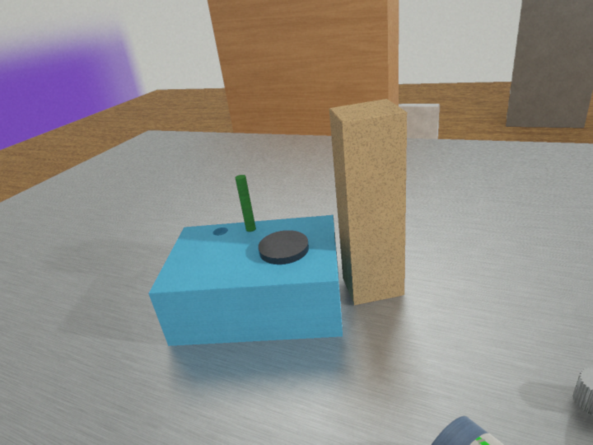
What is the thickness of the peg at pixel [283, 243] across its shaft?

0.05 m

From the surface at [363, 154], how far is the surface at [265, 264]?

0.13 m

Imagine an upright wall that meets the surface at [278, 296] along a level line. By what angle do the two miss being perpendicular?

90°

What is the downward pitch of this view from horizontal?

30°

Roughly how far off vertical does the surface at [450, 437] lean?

83°

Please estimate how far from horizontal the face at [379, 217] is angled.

90°

